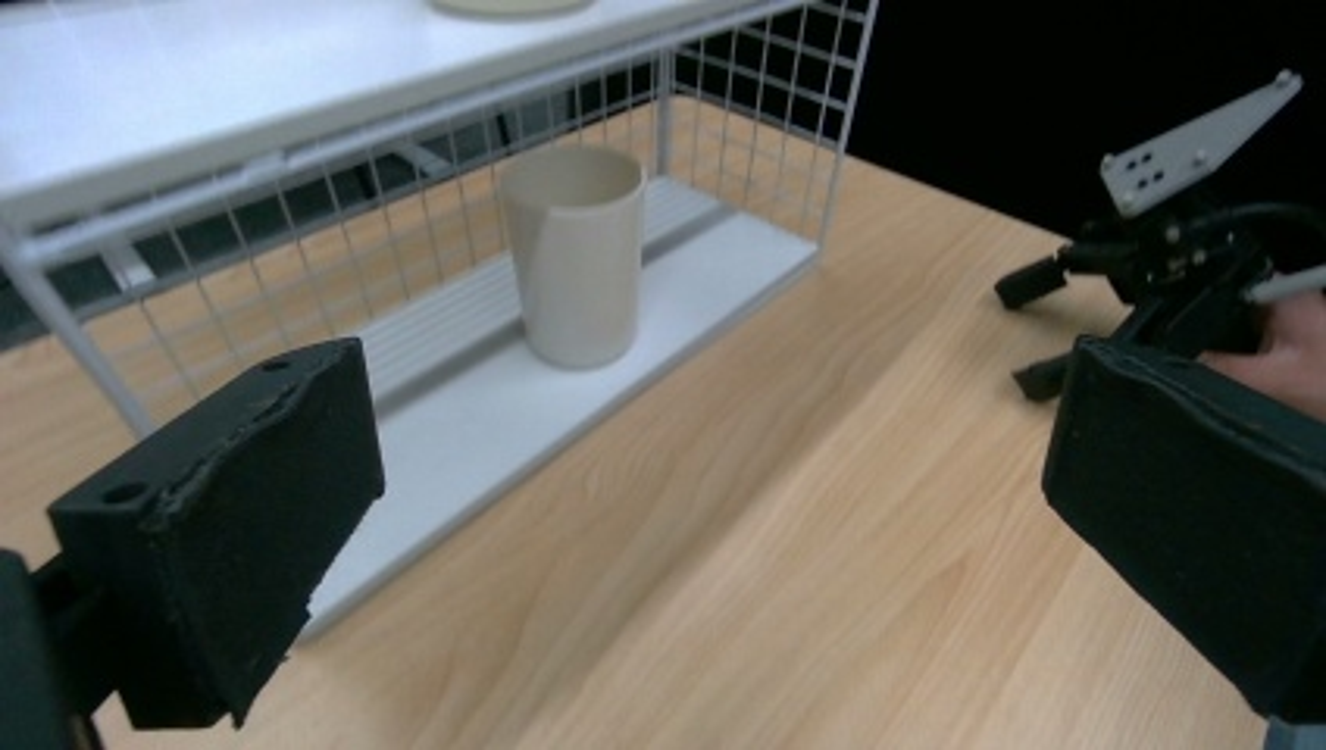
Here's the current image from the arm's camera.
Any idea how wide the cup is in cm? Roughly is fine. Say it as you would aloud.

Six centimetres.

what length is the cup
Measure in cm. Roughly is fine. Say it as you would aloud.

Twelve centimetres.

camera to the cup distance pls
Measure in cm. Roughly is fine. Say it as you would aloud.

Thirty-two centimetres.

